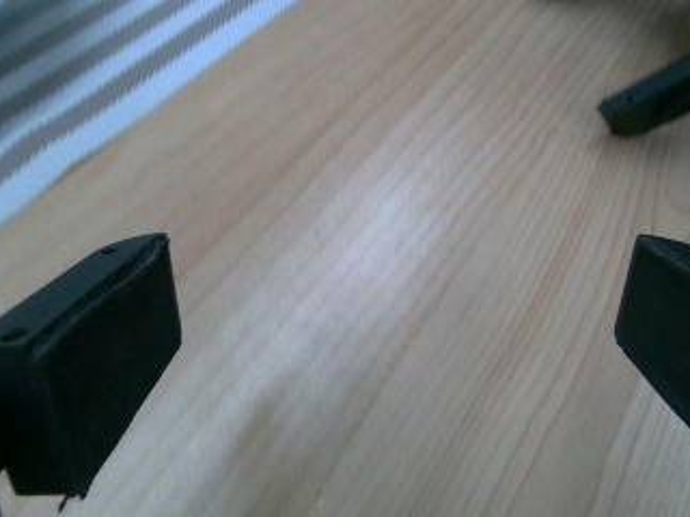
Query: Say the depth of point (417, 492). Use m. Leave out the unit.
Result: 0.13
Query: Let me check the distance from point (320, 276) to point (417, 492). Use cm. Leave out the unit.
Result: 7
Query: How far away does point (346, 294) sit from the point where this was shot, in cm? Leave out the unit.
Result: 16
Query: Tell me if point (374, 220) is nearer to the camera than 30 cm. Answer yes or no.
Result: Yes.
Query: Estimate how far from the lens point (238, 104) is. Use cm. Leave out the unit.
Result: 20
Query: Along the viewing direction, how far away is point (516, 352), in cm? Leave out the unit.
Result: 15
